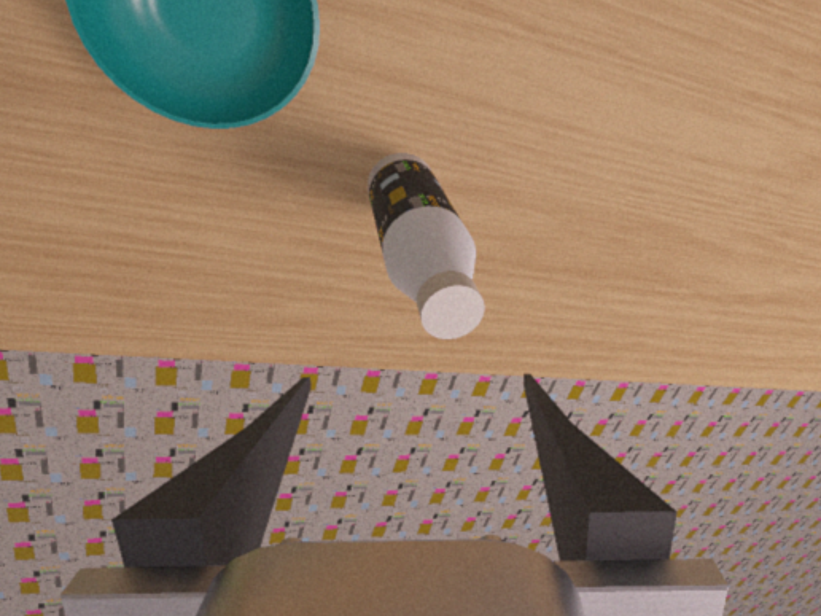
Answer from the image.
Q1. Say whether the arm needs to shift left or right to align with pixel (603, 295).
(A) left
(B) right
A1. B

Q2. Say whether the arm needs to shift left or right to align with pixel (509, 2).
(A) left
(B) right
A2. B

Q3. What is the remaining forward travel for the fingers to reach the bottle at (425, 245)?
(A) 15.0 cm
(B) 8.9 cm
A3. B

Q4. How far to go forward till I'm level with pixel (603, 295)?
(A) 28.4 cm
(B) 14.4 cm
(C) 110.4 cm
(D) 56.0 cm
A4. A

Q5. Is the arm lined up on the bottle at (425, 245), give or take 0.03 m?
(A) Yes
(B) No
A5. A

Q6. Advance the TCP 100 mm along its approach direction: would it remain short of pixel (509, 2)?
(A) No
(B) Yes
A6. B

